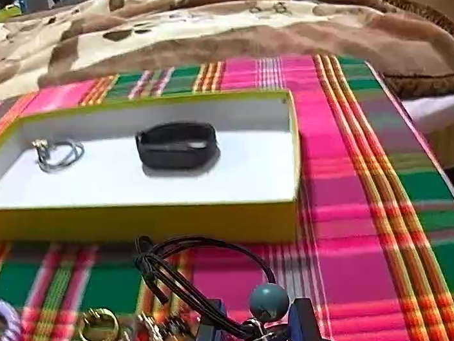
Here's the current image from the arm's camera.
depth from camera for the tray @ 211,205
~22.3cm
The teal bead @ 268,302 width?
~1.3cm
